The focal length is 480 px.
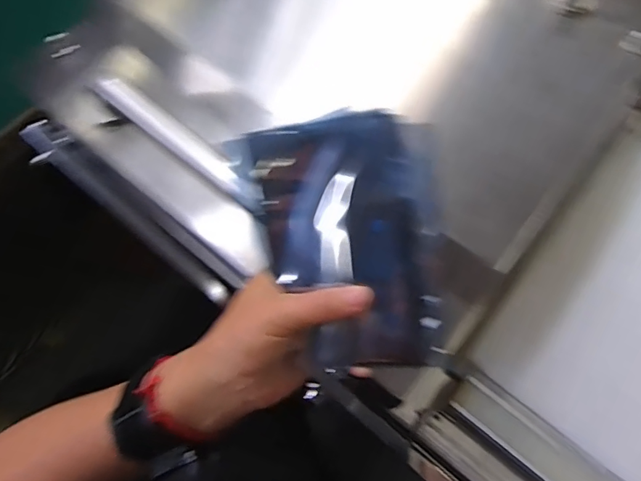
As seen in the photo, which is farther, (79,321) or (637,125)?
(79,321)

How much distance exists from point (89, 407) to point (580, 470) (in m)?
0.401

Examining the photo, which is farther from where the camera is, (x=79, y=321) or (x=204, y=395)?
(x=79, y=321)

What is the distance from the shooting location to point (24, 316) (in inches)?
45.03

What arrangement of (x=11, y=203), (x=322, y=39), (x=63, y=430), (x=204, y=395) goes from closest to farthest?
(x=204, y=395) < (x=63, y=430) < (x=11, y=203) < (x=322, y=39)

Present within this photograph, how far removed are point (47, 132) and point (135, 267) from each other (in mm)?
759

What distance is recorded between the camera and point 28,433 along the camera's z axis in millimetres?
349

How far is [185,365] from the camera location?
31.0 cm

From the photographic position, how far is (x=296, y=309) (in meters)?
0.288

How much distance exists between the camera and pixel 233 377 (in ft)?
0.966

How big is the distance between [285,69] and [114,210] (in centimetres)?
131.3

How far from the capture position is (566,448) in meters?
0.415

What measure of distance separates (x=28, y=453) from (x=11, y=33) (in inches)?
29.57

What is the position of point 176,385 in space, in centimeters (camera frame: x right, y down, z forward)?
(-8.8, 8.9, 30.4)

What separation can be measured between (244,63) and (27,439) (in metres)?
1.519

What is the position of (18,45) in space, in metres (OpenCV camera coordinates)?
(-0.510, -0.329, 0.852)

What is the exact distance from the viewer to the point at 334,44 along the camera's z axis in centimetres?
170.8

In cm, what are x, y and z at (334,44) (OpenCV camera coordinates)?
(5.3, -69.4, 170.8)

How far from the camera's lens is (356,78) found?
1817mm

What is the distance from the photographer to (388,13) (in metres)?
1.634

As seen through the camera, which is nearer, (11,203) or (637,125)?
(637,125)

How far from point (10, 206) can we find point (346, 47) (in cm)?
121.9

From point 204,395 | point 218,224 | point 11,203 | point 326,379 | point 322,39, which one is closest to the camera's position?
point 204,395
